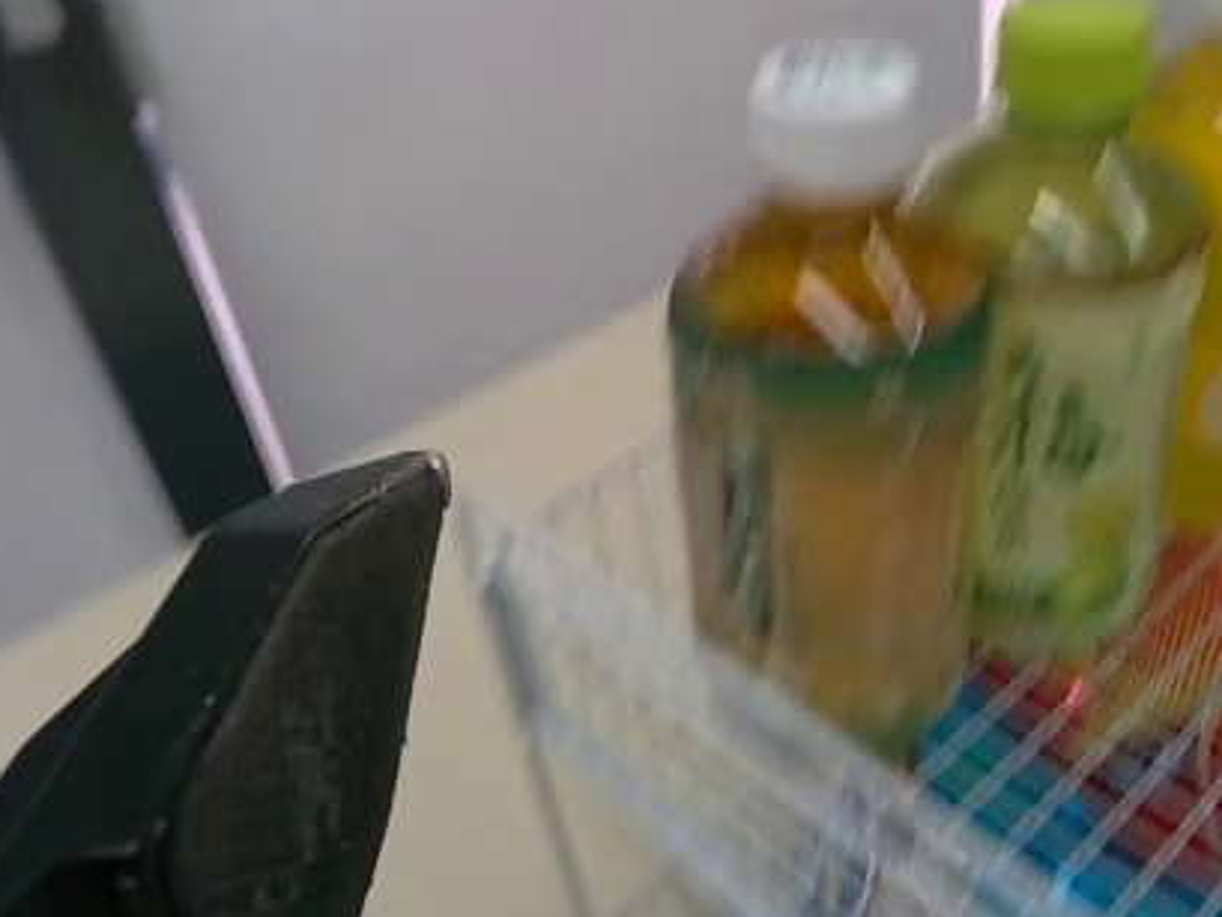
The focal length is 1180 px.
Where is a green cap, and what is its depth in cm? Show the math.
Position in the image: (1077, 37)
Edges: (1000, 46), (1152, 54)
Size in pixels = √((1152 - 1000)² + (54 - 46)²) = 152 px
Real size ≈ 2.9 cm
Distance from the camera = focal length × real size / size in pixels = 1180 × 2.9 / 152 = 22.5 cm
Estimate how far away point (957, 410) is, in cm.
22.2
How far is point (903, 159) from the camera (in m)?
0.208
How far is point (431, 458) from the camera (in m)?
0.100
